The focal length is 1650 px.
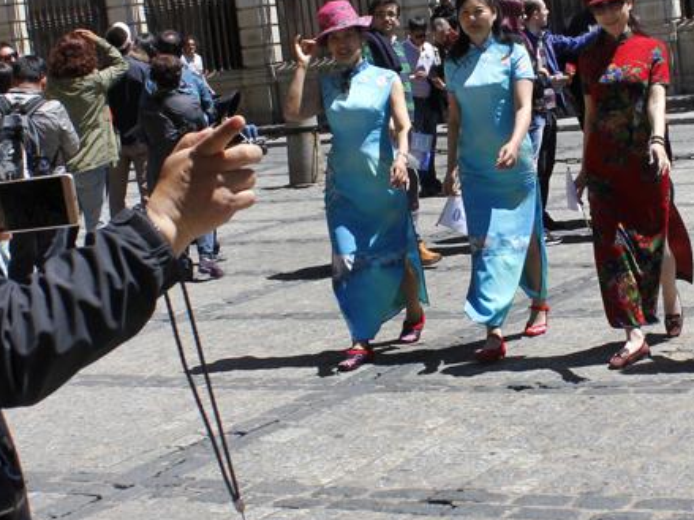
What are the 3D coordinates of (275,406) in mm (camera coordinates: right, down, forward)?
(-278, 582, 6661)

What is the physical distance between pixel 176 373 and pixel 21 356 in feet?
18.5

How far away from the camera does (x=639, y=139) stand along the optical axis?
22.2 feet

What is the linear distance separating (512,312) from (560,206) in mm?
3565

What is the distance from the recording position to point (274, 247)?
1136 cm

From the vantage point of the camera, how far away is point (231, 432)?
248 inches

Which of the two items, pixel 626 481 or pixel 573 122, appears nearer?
pixel 626 481

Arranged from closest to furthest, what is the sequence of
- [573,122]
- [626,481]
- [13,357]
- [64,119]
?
[13,357], [626,481], [64,119], [573,122]

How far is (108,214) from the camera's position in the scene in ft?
33.4

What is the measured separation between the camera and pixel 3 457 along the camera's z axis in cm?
221

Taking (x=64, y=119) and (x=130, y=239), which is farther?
(x=64, y=119)

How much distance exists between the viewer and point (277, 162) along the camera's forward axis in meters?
17.4

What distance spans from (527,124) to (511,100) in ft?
0.85

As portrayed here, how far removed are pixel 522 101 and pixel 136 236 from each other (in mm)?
5190

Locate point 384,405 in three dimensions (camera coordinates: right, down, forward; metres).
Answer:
(0.15, 0.57, 6.51)

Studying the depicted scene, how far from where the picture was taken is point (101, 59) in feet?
31.7

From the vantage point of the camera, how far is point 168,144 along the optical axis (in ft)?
33.8

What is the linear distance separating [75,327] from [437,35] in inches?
358

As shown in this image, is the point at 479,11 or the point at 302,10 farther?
the point at 302,10

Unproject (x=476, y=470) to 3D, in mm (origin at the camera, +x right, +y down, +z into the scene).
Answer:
(426, 686, 5419)

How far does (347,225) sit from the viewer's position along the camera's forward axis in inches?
293

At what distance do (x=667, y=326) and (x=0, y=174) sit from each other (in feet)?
11.9

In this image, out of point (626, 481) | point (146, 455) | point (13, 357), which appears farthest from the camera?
point (146, 455)
